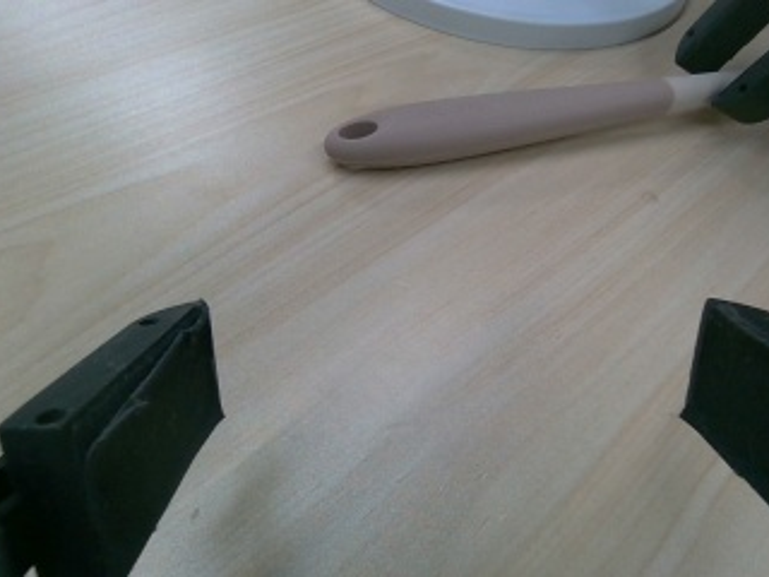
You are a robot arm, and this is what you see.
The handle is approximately 1.9 centimetres in width.
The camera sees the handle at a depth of 17.9 centimetres.
